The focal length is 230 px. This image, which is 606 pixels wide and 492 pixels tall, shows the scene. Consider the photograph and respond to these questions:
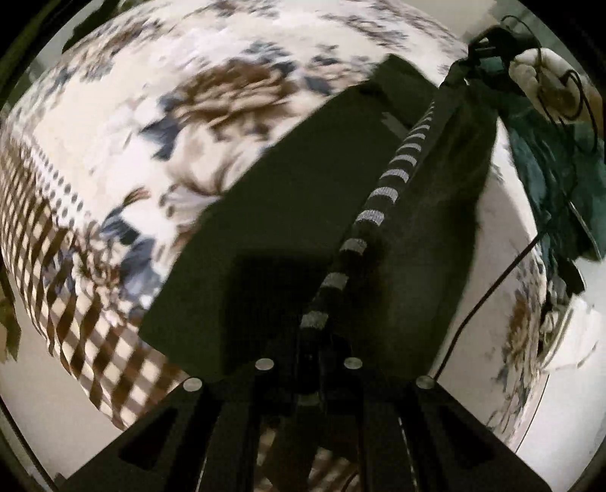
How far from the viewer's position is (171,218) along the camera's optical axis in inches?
6.50

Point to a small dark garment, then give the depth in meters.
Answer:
(287, 211), 0.216 meters

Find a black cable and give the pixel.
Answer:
(492, 287)

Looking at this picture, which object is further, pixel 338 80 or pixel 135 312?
pixel 338 80

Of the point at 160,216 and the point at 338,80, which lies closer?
the point at 160,216

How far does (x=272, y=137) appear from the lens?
0.667 ft

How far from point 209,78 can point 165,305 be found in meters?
0.262

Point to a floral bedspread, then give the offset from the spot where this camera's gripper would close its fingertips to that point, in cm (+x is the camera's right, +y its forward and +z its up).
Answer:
(151, 113), offset (-17.4, 4.3, 19.6)

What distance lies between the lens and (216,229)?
19.3 centimetres

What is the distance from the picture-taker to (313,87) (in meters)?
0.233

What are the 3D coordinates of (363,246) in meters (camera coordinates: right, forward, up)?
(0.029, 0.116, 0.006)

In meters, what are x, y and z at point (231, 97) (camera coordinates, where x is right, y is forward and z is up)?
(-0.085, 0.200, 0.179)

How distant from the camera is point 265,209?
21.0 cm

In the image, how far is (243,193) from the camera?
204 millimetres

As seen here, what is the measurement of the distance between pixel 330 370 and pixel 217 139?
0.700 ft

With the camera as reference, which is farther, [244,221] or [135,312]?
[244,221]

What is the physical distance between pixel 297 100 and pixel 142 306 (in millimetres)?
264

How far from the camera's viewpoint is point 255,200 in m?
0.209

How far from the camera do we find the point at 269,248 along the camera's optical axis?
0.204m

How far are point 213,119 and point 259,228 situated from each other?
12.8 cm

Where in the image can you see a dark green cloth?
(548, 181)
